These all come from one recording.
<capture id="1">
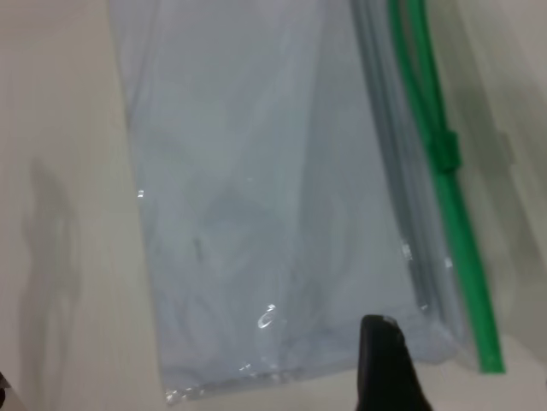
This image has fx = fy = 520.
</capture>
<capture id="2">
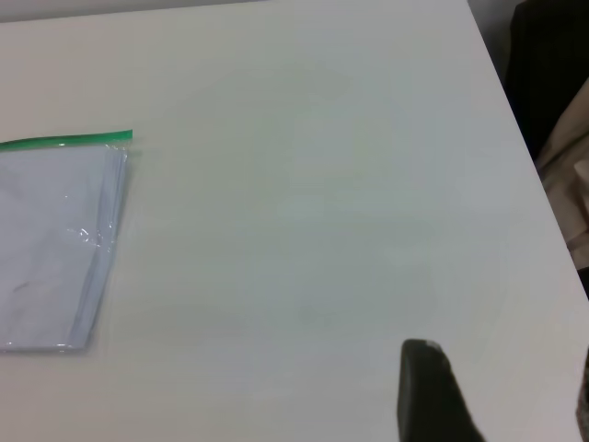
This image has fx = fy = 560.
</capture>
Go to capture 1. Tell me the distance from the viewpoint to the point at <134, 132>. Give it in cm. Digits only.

35.6

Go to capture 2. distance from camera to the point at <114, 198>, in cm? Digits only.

58.2

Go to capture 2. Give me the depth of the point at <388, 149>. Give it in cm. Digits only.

60.3

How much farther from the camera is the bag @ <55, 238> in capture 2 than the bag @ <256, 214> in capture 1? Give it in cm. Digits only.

29.9

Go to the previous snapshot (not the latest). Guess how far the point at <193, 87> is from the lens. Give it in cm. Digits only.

29.9

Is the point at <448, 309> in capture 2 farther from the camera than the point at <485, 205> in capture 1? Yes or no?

Yes.

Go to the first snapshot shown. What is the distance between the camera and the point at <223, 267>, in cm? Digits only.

28.3

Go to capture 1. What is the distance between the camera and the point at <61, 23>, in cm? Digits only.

44.6

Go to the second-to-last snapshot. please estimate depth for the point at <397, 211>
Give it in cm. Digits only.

19.6

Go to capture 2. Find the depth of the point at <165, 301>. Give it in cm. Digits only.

51.8

